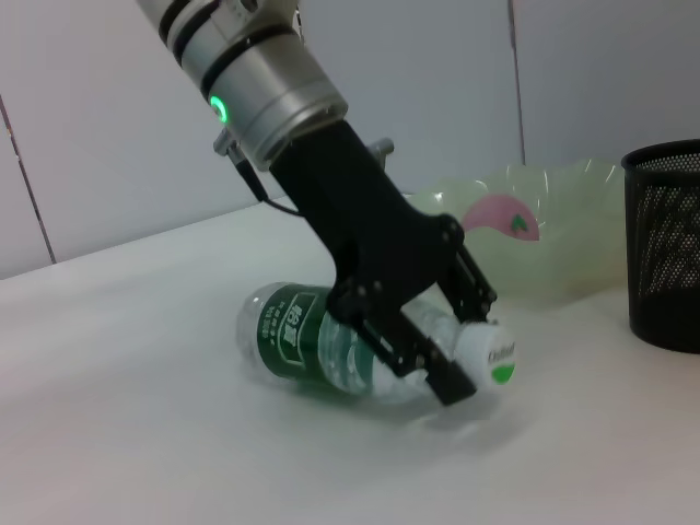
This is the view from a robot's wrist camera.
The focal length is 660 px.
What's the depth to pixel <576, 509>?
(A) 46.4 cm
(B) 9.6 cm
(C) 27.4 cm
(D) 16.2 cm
C
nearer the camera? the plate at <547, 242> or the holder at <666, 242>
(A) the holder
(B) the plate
A
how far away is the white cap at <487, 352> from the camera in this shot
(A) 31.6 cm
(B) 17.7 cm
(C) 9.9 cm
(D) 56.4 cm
A
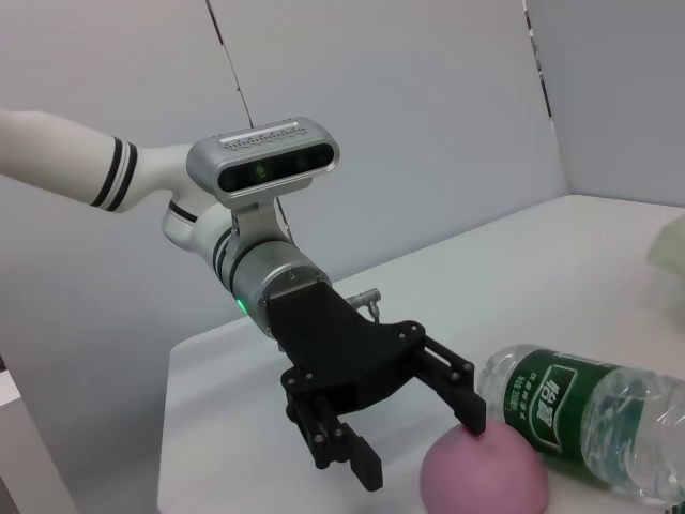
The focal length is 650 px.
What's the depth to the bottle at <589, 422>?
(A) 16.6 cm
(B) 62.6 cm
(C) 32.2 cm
C
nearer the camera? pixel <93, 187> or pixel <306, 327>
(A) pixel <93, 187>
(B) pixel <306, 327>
B
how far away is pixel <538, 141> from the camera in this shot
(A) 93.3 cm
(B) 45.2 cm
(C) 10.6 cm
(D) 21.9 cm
A
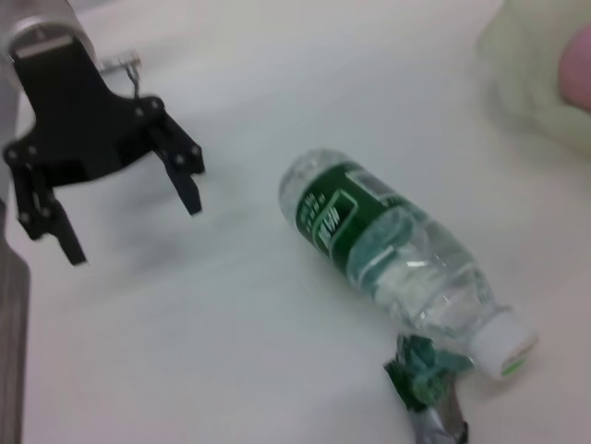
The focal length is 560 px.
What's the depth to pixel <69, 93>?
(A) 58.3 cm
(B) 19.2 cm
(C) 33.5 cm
C
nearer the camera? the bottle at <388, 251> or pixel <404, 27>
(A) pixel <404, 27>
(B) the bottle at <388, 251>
B
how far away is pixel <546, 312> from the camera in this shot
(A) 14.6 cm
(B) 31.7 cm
B
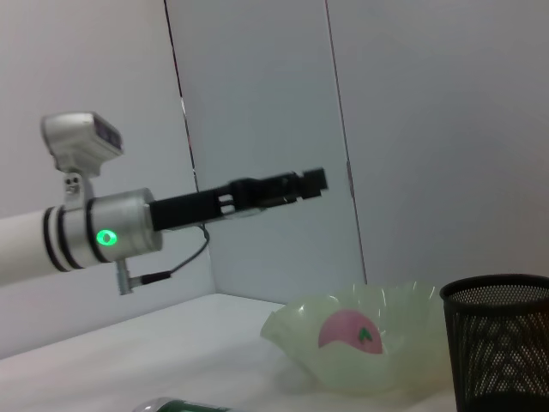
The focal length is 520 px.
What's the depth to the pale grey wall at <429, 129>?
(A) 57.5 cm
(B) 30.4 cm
A
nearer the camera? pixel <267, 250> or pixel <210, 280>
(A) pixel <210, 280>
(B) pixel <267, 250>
B
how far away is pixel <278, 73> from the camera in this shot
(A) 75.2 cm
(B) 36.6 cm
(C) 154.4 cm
A
